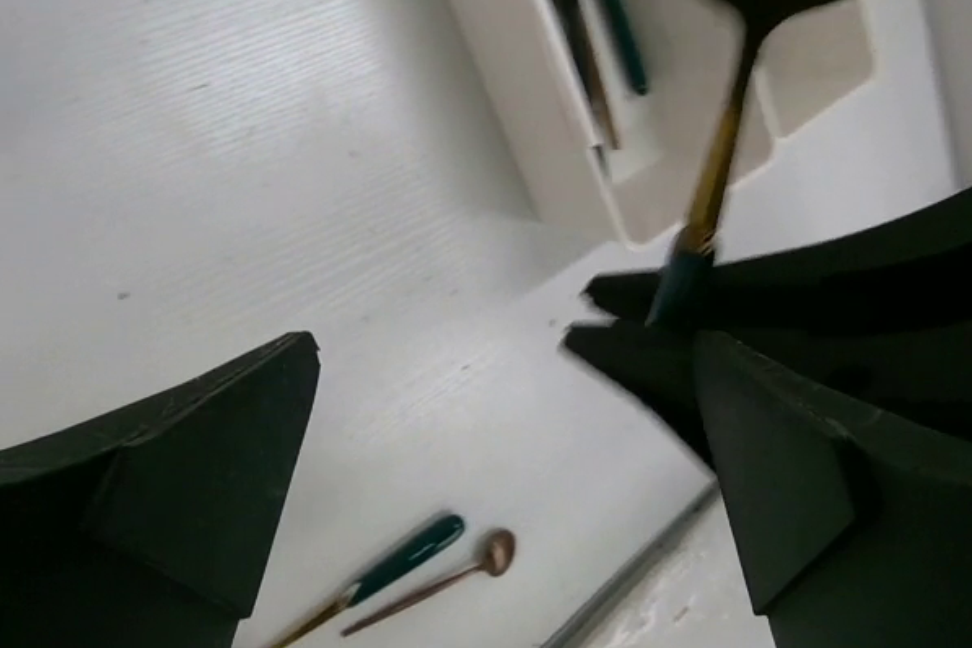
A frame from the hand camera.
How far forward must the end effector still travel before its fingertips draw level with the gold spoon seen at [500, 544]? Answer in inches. roughly 1.8 inches
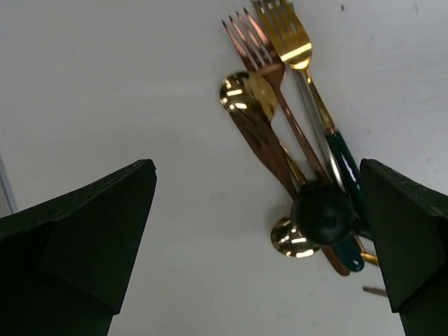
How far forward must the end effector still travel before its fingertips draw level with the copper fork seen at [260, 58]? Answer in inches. roughly 4.7 inches
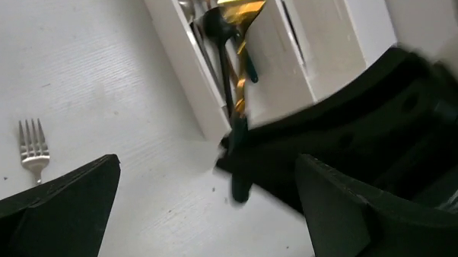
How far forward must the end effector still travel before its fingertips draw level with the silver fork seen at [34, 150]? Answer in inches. roughly 4.1 inches
